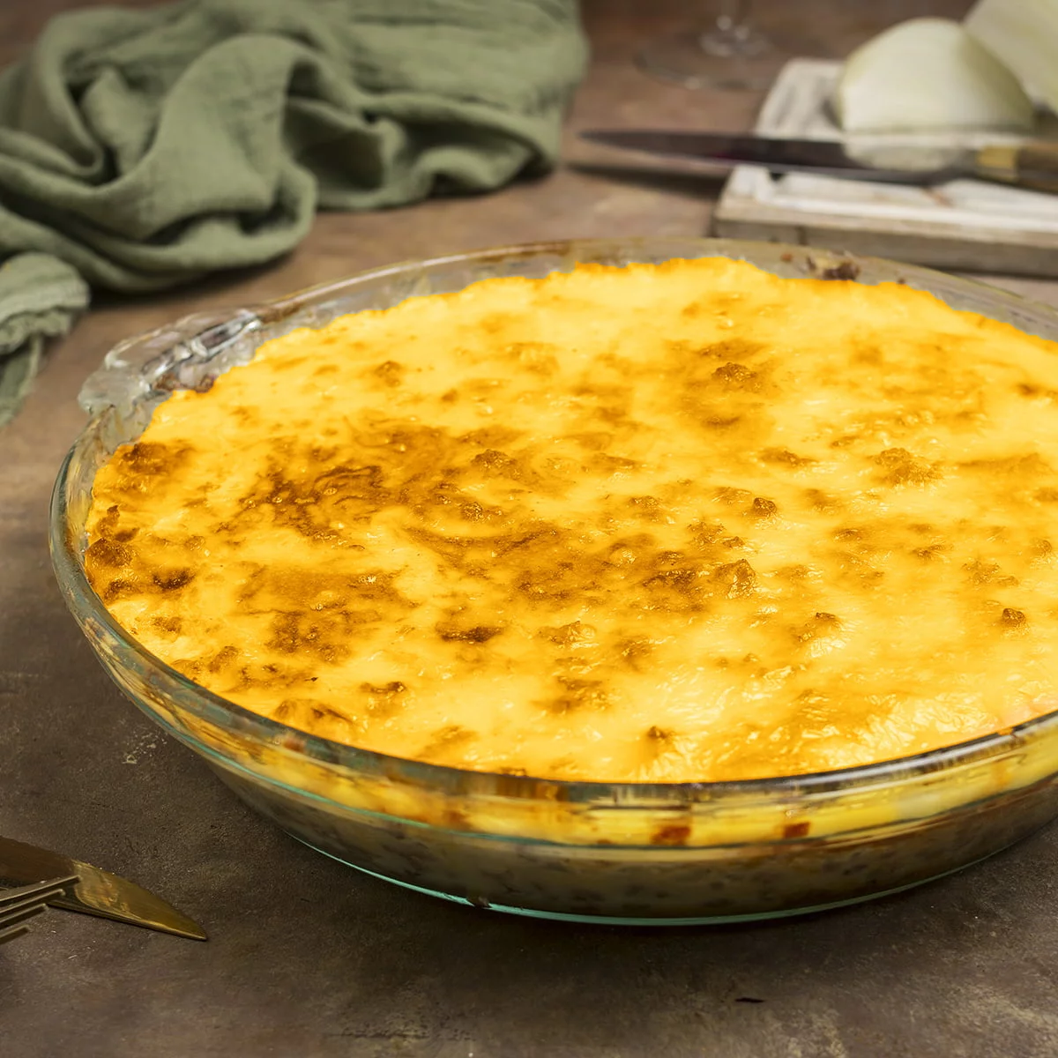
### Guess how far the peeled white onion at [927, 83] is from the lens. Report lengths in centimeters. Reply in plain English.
The range from the camera to the peeled white onion at [927, 83] is 74.7 cm.

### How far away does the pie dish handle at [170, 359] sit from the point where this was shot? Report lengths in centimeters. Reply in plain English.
The pie dish handle at [170, 359] sits 51.3 cm from the camera.

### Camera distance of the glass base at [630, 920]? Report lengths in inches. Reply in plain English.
The camera is separated from the glass base at [630, 920] by 15.7 in.

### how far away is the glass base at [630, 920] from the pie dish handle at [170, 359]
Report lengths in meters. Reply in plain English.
The 3D distance between the pie dish handle at [170, 359] and the glass base at [630, 920] comes to 0.198 m.

